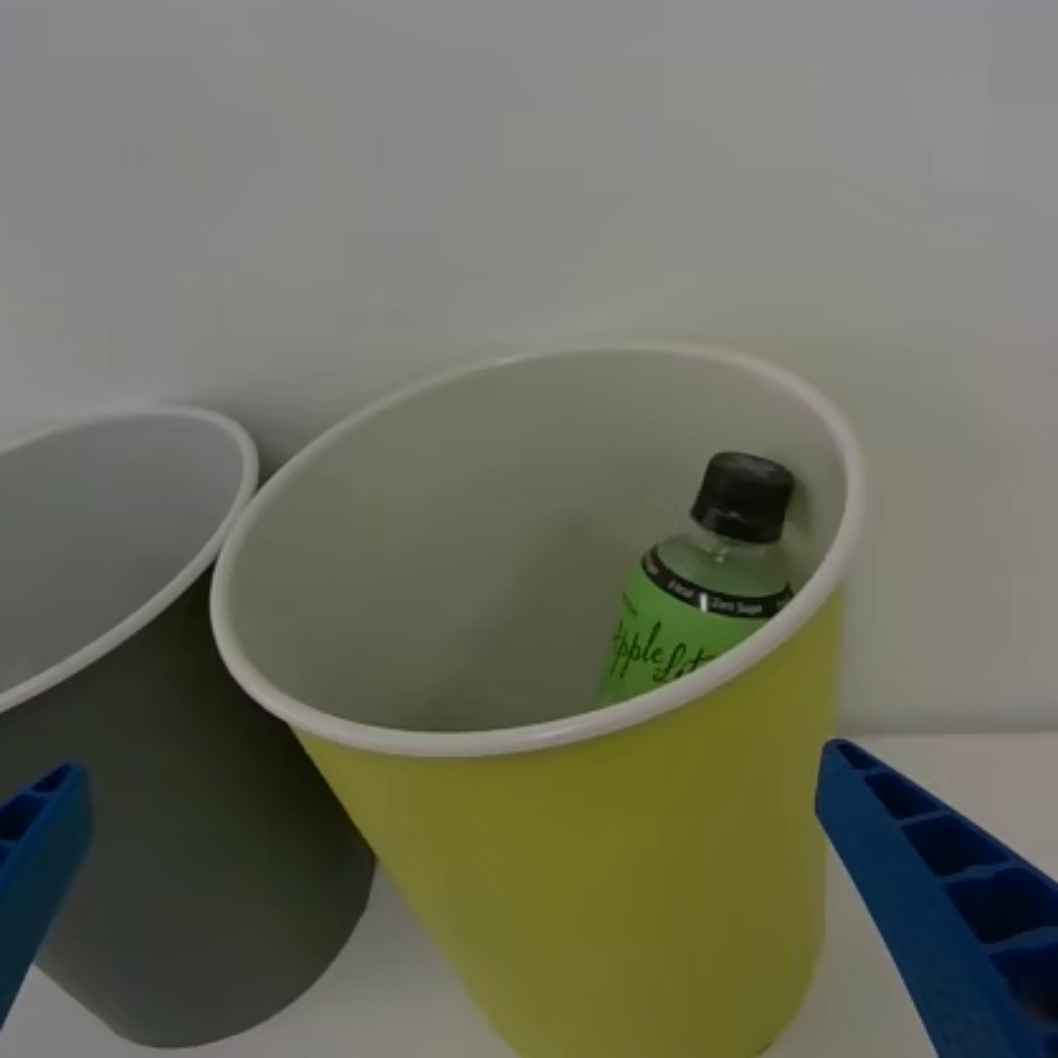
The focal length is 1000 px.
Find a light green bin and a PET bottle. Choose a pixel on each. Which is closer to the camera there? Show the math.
Light green bin: at (636, 897), depth ≈ 28.8 cm
PET bottle: at (699, 591), depth ≈ 33.5 cm
Depths: 28.8 < 33.5
Closer: light green bin
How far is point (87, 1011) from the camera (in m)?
0.47
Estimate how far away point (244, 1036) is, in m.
0.44
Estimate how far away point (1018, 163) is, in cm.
32.8
